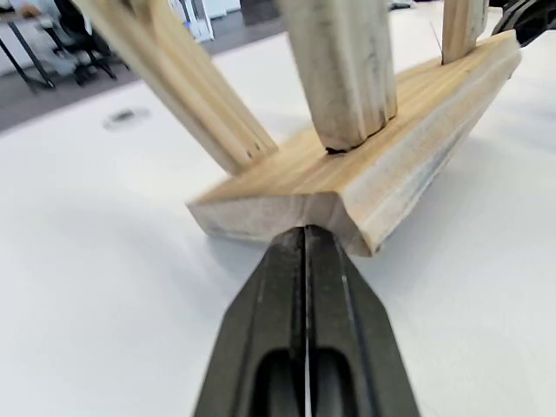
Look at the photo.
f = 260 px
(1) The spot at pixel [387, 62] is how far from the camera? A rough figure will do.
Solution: about 11 centimeters
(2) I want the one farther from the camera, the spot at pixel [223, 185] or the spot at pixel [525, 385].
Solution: the spot at pixel [223, 185]
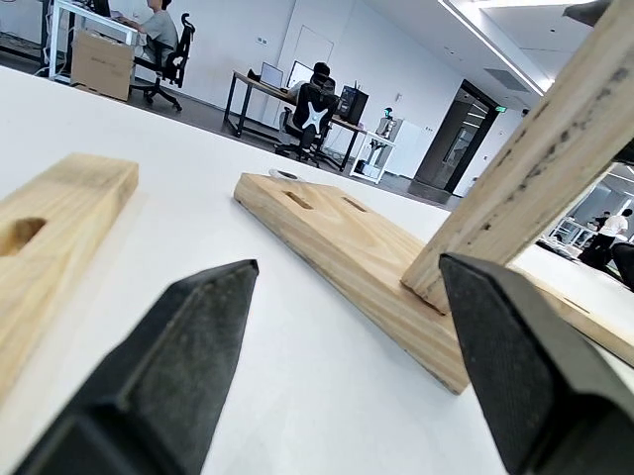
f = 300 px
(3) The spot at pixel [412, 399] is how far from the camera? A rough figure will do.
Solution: about 15 centimeters
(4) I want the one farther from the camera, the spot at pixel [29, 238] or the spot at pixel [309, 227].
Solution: the spot at pixel [309, 227]
